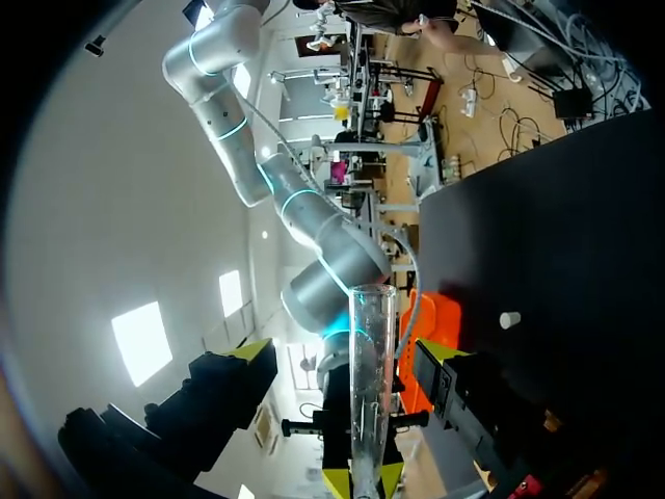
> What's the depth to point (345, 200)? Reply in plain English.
Looking through the camera, point (345, 200) is about 4.67 m away.
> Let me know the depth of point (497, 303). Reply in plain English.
Point (497, 303) is at a depth of 0.27 m.
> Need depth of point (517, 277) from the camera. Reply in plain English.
Point (517, 277) lies at roughly 0.23 m from the camera.
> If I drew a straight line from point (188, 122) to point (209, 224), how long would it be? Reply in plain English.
Between point (188, 122) and point (209, 224), the distance is 1.35 m.
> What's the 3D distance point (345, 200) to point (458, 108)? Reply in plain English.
Point (458, 108) lies at a distance from point (345, 200) of about 3.49 m.
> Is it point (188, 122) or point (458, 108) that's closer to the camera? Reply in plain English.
Checking point (188, 122) against point (458, 108), the one with less depth is point (458, 108).
